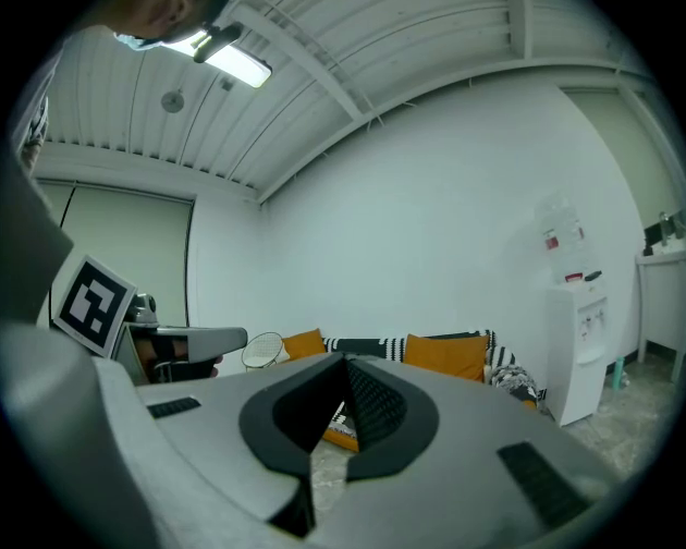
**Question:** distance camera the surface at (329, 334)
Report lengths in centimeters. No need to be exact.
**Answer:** The camera is 159cm from the surface at (329, 334).

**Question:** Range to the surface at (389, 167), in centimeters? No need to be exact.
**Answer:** Around 129cm.

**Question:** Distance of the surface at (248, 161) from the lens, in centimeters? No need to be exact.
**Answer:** That's 172cm.

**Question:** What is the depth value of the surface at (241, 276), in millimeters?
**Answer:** Maybe 1974mm.

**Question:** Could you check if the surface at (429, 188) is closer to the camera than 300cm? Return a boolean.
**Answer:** True

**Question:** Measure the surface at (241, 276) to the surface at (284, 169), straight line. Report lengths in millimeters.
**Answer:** About 1525mm, straight-line.

